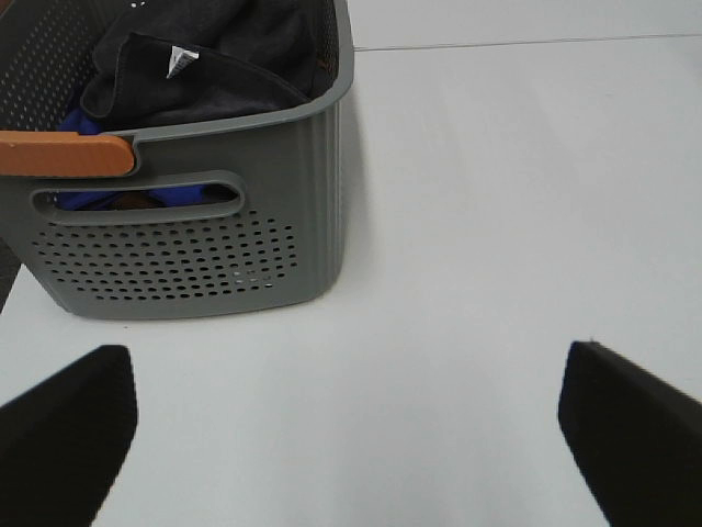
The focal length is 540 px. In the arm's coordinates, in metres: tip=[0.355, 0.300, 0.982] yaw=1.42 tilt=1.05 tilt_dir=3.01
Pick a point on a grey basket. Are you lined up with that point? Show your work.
Grey basket: at (188, 265)
Going straight down, the gripper lands: below the picture
Gap right in the picture: about -0.109 m
Gap up in the picture: about 0.169 m
Picture right, in the arm's axes = (cos(yaw), sin(yaw)) = (cos(1.42), sin(1.42)) = (0.150, 0.989)
Picture up, in the arm's axes = (-sin(yaw), cos(yaw)) = (-0.989, 0.150)
Move = gap right * picture right + gap up * picture up = -0.109 * (0.150, 0.989) + 0.169 * (-0.989, 0.150) = (-0.183, -0.082) m
New position = tip + move = (0.355, 0.300) + (-0.183, -0.082) = (0.172, 0.218) m
Length of the move = sqrt((-0.183)^2 + (-0.082)^2) = 0.201 m
Lined up (within 0.02 m)? 0.201 >= 0.02, so no
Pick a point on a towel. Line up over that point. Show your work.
Towel: at (210, 60)
Going straight down, the gripper lands: below the picture
Gap right in the picture: about -0.118 m
Gap up in the picture: about 0.364 m
Picture right, in the arm's axes = (cos(yaw), sin(yaw)) = (cos(1.42), sin(1.42)) = (0.150, 0.989)
Picture up, in the arm's axes = (-sin(yaw), cos(yaw)) = (-0.989, 0.150)
Move = gap right * picture right + gap up * picture up = -0.118 * (0.150, 0.989) + 0.364 * (-0.989, 0.150) = (-0.378, -0.062) m
New position = tip + move = (0.355, 0.300) + (-0.378, -0.062) = (-0.023, 0.238) m
Length of the move = sqrt((-0.378)^2 + (-0.062)^2) = 0.383 m
Lined up already (within 0.02 m)? 0.383 >= 0.02, so no
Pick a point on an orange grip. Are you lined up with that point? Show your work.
Orange grip: at (66, 154)
Going straight down, the gripper lands: below the picture
Gap right in the picture: about -0.144 m
Gap up in the picture: about 0.159 m
Picture right, in the arm's axes = (cos(yaw), sin(yaw)) = (cos(1.42), sin(1.42)) = (0.150, 0.989)
Picture up, in the arm's axes = (-sin(yaw), cos(yaw)) = (-0.989, 0.150)
Move = gap right * picture right + gap up * picture up = -0.144 * (0.150, 0.989) + 0.159 * (-0.989, 0.150) = (-0.179, -0.119) m
New position = tip + move = (0.355, 0.300) + (-0.179, -0.119) = (0.176, 0.181) m
Length of the move = sqrt((-0.179)^2 + (-0.119)^2) = 0.215 m
Lined up (within 0.02 m)? 0.215 >= 0.02, so no
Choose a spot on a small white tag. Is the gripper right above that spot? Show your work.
Small white tag: at (178, 60)
Going straight down, the gripper lands: below the picture
Gap right in the picture: about -0.138 m
Gap up in the picture: about 0.345 m
Picture right, in the arm's axes = (cos(yaw), sin(yaw)) = (cos(1.42), sin(1.42)) = (0.150, 0.989)
Picture up, in the arm's axes = (-sin(yaw), cos(yaw)) = (-0.989, 0.150)
Move = gap right * picture right + gap up * picture up = -0.138 * (0.150, 0.989) + 0.345 * (-0.989, 0.150) = (-0.362, -0.085) m
New position = tip + move = (0.355, 0.300) + (-0.362, -0.085) = (-0.007, 0.215) m
Length of the move = sqrt((-0.362)^2 + (-0.085)^2) = 0.372 m
Lined up (within 0.02 m)? 0.372 >= 0.02, so no
